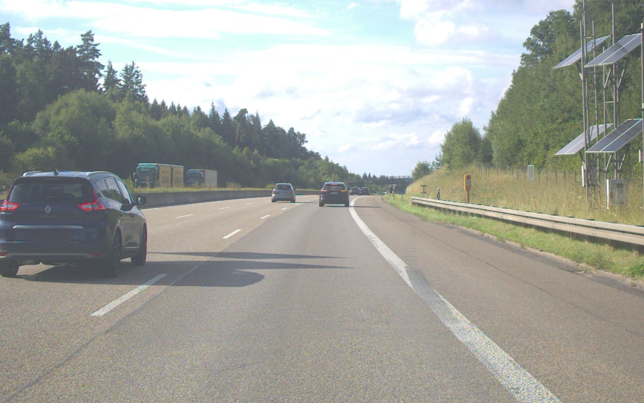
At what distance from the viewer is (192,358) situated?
1036 centimetres

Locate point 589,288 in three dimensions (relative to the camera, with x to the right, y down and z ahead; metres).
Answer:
(3.90, 1.27, 17.51)

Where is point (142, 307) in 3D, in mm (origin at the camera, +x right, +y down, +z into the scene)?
(-2157, 1262, 14374)

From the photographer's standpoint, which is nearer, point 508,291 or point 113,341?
point 113,341

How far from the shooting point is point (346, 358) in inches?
411

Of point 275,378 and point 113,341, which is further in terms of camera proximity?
point 113,341

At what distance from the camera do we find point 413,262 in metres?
22.9

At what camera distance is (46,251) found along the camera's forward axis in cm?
1608

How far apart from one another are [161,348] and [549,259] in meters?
15.2

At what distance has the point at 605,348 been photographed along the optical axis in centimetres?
1124

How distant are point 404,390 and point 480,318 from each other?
16.1ft

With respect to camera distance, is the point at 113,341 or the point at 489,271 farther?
the point at 489,271

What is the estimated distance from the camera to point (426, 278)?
19050 mm

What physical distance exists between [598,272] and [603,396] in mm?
12639

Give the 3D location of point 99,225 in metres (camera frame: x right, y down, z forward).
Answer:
(-3.06, 0.32, 16.39)

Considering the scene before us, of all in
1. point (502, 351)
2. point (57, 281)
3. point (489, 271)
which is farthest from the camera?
point (489, 271)

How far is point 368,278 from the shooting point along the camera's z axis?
62.4ft

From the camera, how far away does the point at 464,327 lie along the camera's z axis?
12.8m

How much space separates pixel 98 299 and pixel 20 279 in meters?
3.07

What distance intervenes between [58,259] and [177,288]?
176cm

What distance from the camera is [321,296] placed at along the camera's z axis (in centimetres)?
1599

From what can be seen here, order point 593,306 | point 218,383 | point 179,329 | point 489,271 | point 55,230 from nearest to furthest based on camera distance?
point 218,383
point 179,329
point 593,306
point 55,230
point 489,271

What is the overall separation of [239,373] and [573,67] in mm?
27095
